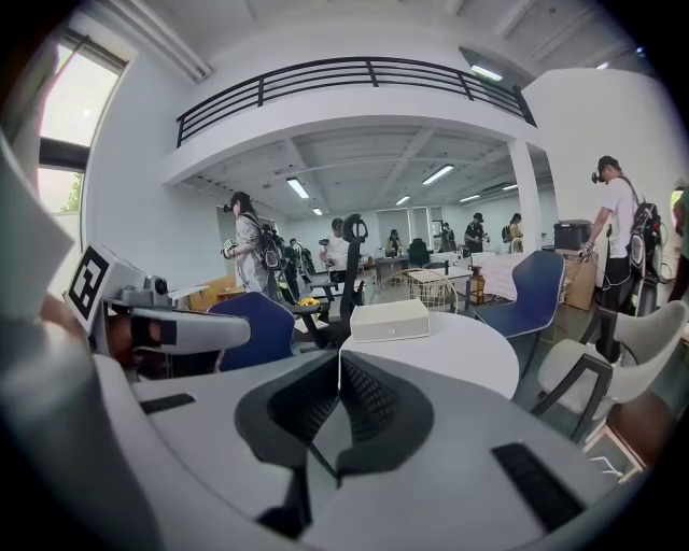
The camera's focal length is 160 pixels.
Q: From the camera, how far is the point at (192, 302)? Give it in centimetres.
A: 180.5 centimetres
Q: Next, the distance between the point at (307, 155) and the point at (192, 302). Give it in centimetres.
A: 296.3 centimetres
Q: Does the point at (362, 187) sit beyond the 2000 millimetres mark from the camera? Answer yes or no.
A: yes
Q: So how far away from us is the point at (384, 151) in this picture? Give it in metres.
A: 2.558 metres
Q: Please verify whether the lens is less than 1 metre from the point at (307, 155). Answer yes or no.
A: no
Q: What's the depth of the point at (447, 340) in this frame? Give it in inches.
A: 16.0 inches
